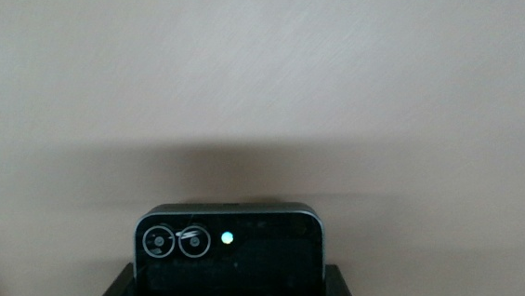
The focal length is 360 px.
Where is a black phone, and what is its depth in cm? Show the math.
Pixel: (229, 274)
Edges: (136, 281), (323, 281)
Size in the image = 323 - 136 = 187 px
True size: about 7.1 cm
Depth = focal length * true size / size in the image = 360 * 7.1 / 187 = 13.7 cm
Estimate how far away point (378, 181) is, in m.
0.183
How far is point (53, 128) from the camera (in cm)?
18.0
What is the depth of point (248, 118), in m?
0.180
